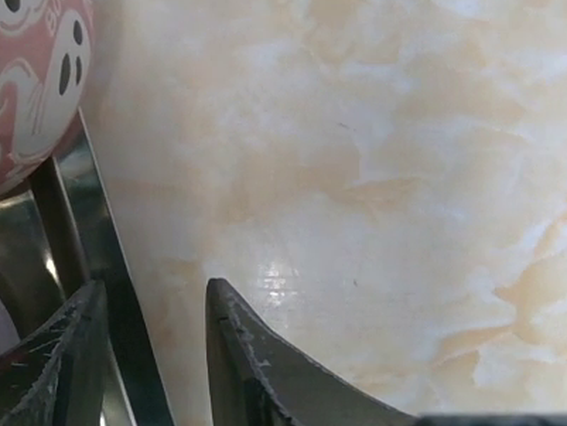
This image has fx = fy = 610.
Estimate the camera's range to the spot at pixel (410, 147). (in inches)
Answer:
6.9 in
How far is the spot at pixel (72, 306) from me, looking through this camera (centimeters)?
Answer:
11.5 cm
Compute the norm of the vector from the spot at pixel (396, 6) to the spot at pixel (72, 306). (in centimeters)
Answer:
11.7 cm
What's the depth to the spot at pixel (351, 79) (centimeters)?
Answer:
17.0 cm
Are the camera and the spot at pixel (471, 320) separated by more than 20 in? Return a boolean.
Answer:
False
